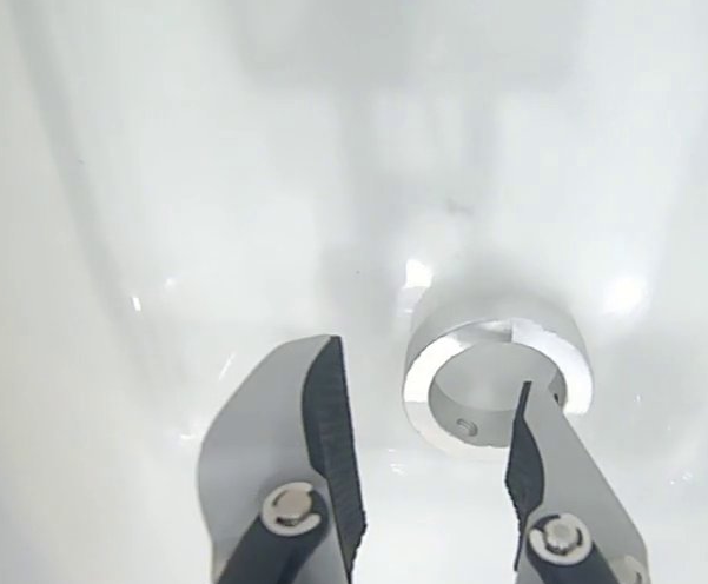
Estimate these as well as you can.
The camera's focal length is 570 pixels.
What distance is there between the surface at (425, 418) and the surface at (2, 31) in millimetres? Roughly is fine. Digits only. 124
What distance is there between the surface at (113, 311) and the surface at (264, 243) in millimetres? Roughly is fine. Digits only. 50
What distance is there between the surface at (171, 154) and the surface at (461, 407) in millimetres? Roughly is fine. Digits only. 93
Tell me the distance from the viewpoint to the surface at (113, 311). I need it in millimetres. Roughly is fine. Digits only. 161
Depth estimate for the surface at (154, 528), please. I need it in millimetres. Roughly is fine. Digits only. 209
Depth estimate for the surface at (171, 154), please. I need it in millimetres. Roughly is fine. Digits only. 137
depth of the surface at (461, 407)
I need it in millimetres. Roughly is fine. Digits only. 150
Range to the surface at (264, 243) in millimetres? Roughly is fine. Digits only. 144
